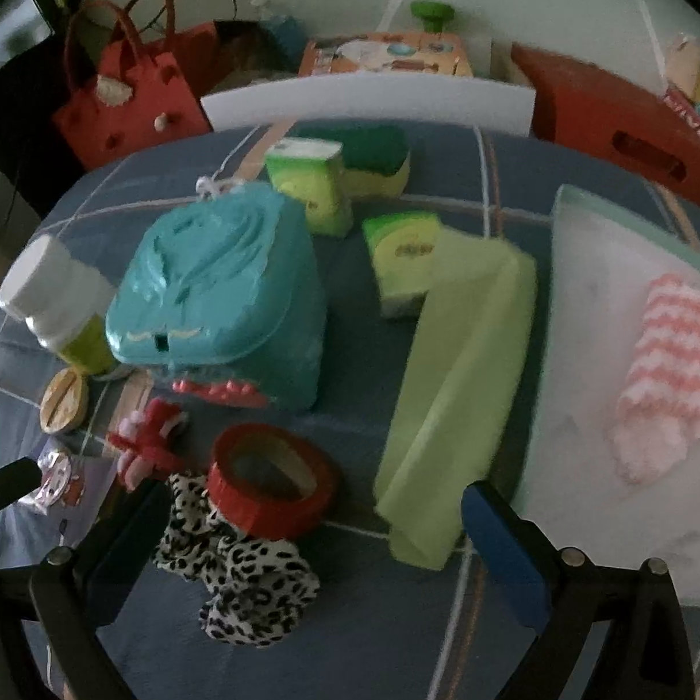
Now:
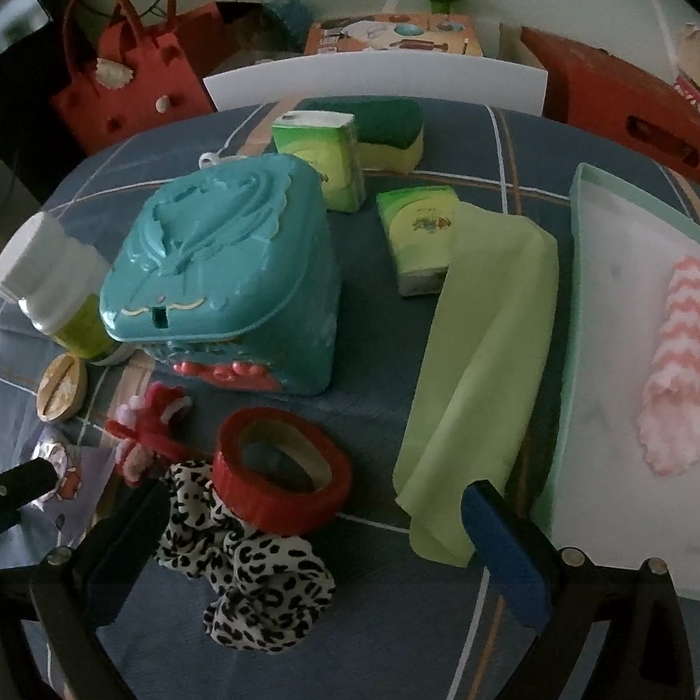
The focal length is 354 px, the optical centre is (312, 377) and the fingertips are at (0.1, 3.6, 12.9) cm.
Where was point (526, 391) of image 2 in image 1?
[499, 407]
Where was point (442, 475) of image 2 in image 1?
[418, 485]
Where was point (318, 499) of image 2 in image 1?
[305, 507]
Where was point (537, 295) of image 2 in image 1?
[511, 317]
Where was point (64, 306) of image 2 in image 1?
[69, 325]
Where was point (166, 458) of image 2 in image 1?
[165, 469]
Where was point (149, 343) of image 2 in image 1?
[151, 365]
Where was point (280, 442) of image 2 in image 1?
[270, 454]
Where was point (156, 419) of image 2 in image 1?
[156, 433]
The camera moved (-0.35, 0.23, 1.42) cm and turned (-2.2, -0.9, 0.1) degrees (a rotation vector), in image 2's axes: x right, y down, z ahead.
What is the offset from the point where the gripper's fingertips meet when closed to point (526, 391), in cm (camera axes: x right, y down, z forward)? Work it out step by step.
In image 1: (499, 407)
Lens distortion: too large to triangulate
Estimated depth ≈ 12.9 cm
Right of the camera ≈ 9.0 cm
Down from the camera ≈ 0.6 cm
Offset = (right, down, depth) - fingertips = (9.0, 0.6, 12.9) - (0.1, 3.6, 12.9) = (8.9, -3.0, 0.0) cm
Is that point where the fingertips would close? no
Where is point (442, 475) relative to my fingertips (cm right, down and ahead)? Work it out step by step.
In image 1: (418, 485)
Lens distortion: too large to triangulate
Estimated depth ≈ 12.2 cm
Right of the camera ≈ 4.8 cm
Down from the camera ≈ 3.6 cm
Offset = (right, down, depth) - fingertips = (4.8, 3.6, 12.2) - (0.1, 3.6, 12.9) = (4.7, 0.0, -0.7) cm
Is that point where the fingertips would close? maybe
